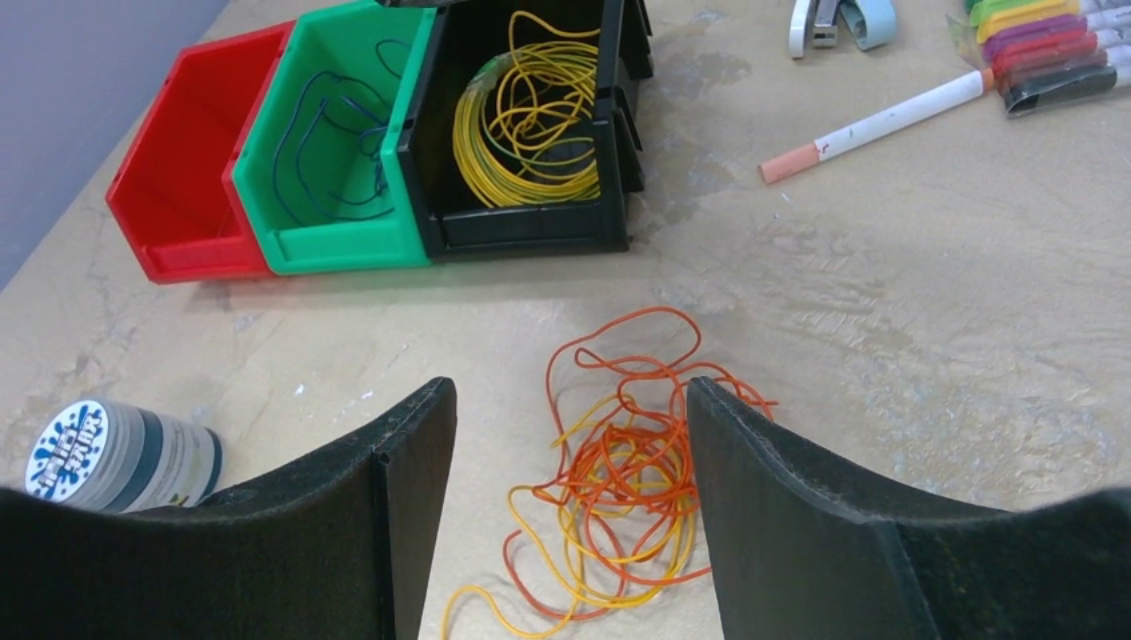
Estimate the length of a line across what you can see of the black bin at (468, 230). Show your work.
Actual size ≈ 12.6 cm
Opposite edges: (403, 130), (636, 130)
Apparent size = 636 − 403 = 233 px
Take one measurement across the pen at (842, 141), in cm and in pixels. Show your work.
Actual size ≈ 12.6 cm
Opposite edges: (761, 177), (992, 76)
Apparent size = √((992 − 761)² + (177 − 76)²) = 252 px
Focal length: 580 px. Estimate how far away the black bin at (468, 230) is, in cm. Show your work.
Distance = focal length × actual size / apparent size = 580 × 12.6 / 233 = 31.4 cm
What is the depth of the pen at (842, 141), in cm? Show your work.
Distance = focal length × actual size / apparent size = 580 × 12.6 / 252 = 29.0 cm
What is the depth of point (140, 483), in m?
0.32
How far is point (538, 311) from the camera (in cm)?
33.6
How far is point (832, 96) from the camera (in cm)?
32.9
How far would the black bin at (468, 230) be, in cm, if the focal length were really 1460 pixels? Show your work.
Distance = focal length × actual size / apparent size = 1460 × 12.6 / 233 = 79.0 cm
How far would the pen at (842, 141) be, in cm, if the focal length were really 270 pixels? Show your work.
Distance = focal length × actual size / apparent size = 270 × 12.6 / 252 = 13.5 cm
